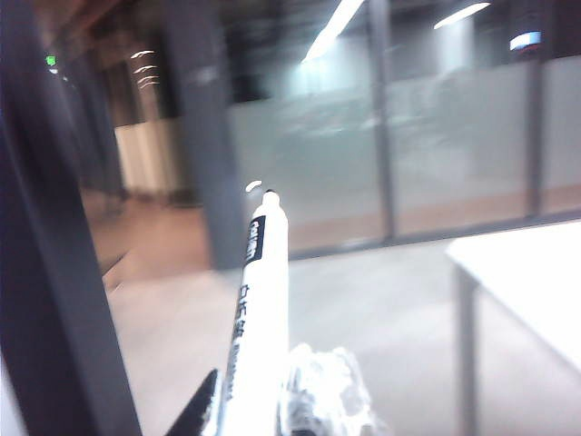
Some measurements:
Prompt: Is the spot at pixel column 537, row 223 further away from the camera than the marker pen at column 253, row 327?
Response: yes

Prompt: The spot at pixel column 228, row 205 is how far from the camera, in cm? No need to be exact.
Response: 298 cm

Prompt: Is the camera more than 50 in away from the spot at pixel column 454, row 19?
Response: yes

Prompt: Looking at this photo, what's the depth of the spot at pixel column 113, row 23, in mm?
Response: 3124 mm

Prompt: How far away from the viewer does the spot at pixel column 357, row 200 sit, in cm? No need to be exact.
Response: 304 cm

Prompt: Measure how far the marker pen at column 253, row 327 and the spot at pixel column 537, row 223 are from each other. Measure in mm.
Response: 3535 mm

